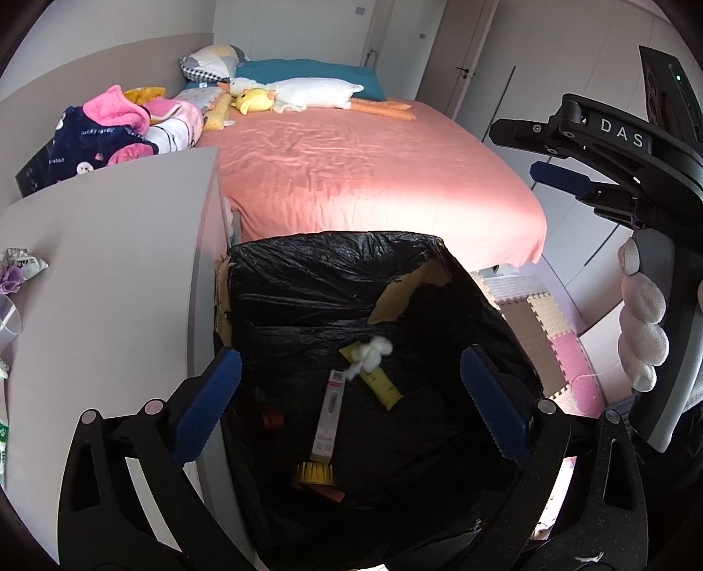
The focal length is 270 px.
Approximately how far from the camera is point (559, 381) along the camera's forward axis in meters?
1.03

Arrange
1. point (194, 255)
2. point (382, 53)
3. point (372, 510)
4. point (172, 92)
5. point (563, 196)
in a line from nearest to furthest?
point (194, 255) < point (372, 510) < point (172, 92) < point (563, 196) < point (382, 53)

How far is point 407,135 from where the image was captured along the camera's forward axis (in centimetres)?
120.9

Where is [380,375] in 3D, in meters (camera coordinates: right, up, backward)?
(0.046, -0.159, -0.433)

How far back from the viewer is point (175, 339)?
0.15 m

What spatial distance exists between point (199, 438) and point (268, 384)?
1.168ft

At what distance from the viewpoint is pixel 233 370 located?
0.10 m

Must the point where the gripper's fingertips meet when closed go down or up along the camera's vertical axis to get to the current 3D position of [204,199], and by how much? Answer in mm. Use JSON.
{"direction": "up", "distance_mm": 115}

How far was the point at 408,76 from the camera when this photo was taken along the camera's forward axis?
3.17 m

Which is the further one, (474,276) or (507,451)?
(474,276)

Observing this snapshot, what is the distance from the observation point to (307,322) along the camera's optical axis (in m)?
0.46

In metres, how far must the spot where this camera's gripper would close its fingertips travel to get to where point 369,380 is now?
0.33

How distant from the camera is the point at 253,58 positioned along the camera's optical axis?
1.83m

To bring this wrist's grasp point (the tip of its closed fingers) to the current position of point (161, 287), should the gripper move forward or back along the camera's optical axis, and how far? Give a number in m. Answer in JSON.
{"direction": "forward", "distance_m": 0.035}

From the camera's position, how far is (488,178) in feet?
3.57

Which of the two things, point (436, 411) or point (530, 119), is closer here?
point (436, 411)

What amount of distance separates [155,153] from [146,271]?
41.4 centimetres

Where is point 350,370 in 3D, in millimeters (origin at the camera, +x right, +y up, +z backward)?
(-4, -152, -439)

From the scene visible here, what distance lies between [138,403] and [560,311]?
1947mm

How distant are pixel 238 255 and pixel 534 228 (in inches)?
51.94

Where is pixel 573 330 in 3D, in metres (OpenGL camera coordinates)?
(1.404, -0.324, -1.287)

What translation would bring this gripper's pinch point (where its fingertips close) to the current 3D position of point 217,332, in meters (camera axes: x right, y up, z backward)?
(-0.139, -0.020, -0.120)

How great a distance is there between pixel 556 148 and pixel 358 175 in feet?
2.71

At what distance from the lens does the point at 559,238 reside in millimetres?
1561

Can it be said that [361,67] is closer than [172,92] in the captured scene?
No

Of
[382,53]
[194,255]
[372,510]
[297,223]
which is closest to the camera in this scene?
[194,255]

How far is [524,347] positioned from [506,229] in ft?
1.94
